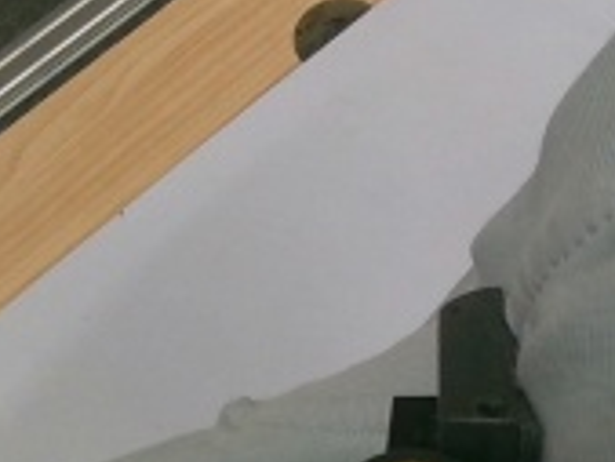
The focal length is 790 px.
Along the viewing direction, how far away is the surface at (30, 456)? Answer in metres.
0.361 metres.

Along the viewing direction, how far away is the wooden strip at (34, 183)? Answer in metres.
0.439 metres.

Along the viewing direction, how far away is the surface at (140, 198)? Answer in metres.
0.400 metres.

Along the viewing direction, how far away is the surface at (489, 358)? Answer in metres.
0.090 metres.

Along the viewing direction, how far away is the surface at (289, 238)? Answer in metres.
0.375 metres.

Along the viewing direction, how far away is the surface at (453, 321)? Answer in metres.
0.104 metres.

